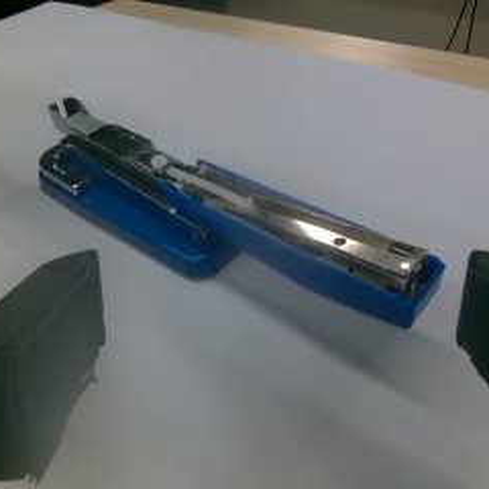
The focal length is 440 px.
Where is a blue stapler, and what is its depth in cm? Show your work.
Pixel: (190, 212)
Edge pixels: (208, 276), (250, 181)
Size in the image = √((250 − 208)² + (276 − 181)²) = 104 px
Actual size ≈ 4.4 cm
Distance from the camera = focal length × actual size ÷ size in the image = 440 × 4.4 ÷ 104 = 18.6 cm
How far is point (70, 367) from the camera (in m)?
0.082
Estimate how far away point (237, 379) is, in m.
0.155
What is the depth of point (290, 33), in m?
0.452
